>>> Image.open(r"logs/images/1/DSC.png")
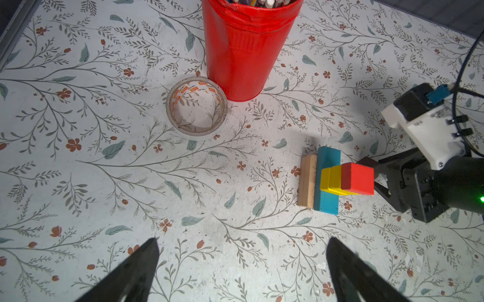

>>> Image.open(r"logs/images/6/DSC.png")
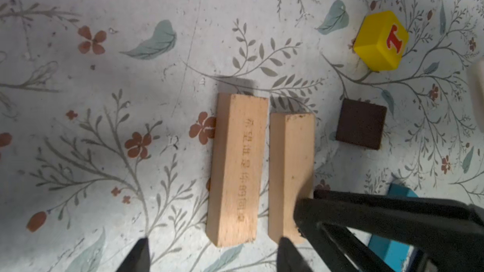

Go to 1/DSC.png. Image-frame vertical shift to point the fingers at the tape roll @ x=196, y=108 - Up.
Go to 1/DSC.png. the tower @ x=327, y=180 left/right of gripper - Right.
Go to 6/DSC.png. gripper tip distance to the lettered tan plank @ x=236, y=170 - 1.9in.
